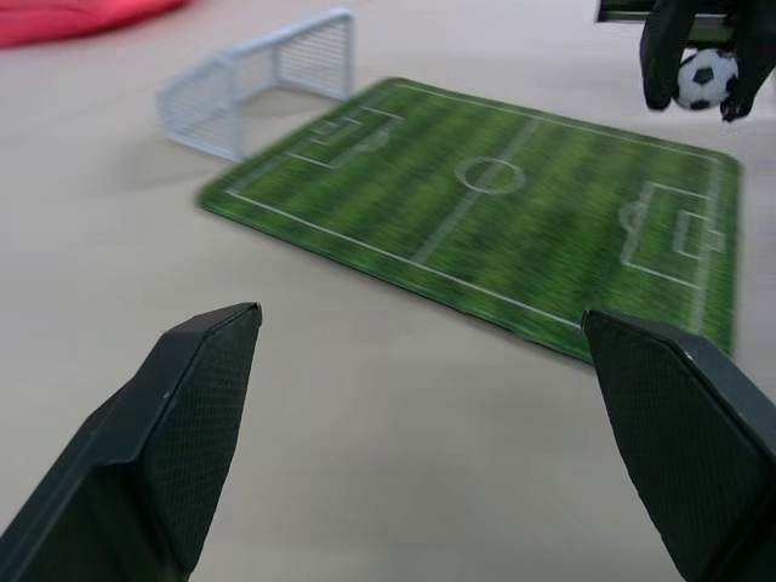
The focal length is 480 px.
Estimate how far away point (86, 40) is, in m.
0.423
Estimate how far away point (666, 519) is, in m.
0.072
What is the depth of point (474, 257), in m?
0.197
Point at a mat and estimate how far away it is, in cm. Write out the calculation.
Pixel: (485, 206)
Edges: (243, 163), (736, 276)
Size in pixels = sqrt((736 - 243)^2 + (276 - 163)^2) = 506 px
True size ≈ 23.4 cm
Depth = focal length * true size / size in pixels = 480 * 23.4 / 506 = 22.2 cm
